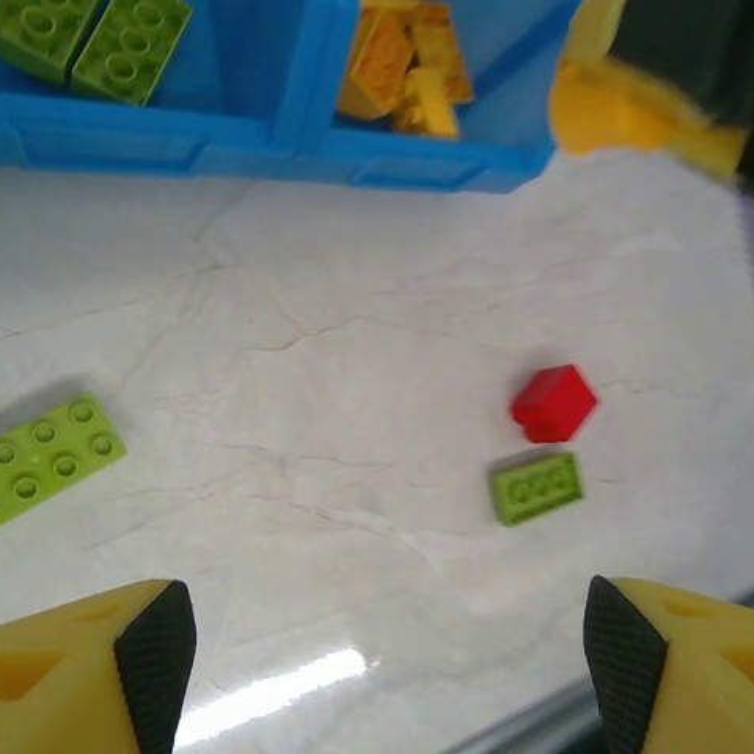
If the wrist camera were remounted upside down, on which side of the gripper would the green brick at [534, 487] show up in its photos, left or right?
Left
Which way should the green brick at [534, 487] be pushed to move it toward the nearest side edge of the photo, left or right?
Right
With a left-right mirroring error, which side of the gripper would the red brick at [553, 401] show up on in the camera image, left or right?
Left
